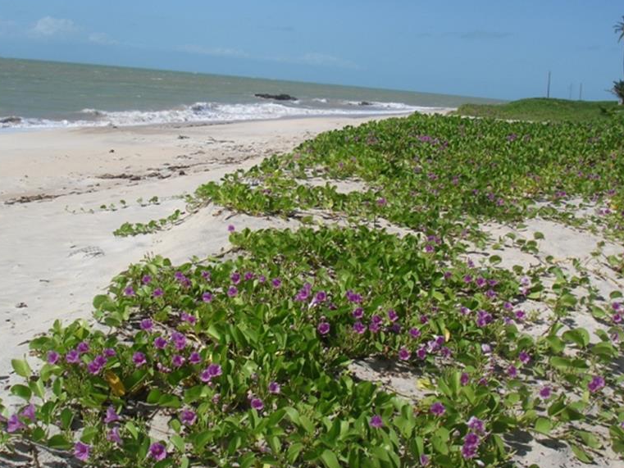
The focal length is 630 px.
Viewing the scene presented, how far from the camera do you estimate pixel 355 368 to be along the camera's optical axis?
11.4 feet

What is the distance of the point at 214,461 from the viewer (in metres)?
2.58

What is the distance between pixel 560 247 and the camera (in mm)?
5743

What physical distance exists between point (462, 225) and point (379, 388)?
2966 mm

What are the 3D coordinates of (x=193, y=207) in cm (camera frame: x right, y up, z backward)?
(-131, 29, -692)

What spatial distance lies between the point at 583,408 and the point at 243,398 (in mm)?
1667

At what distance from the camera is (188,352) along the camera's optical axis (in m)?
3.15

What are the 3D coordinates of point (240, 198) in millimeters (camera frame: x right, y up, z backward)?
(-699, 345, -6156)

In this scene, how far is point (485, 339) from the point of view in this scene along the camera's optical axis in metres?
3.83

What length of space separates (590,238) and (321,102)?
49196 mm

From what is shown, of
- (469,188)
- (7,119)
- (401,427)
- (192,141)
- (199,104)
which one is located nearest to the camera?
(401,427)

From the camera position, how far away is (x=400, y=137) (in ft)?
38.1

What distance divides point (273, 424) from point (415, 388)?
97cm

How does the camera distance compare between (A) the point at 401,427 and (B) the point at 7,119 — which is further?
(B) the point at 7,119

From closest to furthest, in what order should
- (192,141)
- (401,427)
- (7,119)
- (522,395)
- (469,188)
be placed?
(401,427)
(522,395)
(469,188)
(192,141)
(7,119)

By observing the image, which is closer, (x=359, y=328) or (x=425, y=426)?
(x=425, y=426)

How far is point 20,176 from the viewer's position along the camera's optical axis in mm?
11088

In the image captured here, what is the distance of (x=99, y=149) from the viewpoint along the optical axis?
14.8 meters

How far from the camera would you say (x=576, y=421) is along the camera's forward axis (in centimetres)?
319

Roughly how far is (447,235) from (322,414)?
325 centimetres

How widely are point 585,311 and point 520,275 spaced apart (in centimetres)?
55

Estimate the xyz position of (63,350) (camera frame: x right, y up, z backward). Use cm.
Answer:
(-119, -56, -298)

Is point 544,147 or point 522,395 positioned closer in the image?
point 522,395
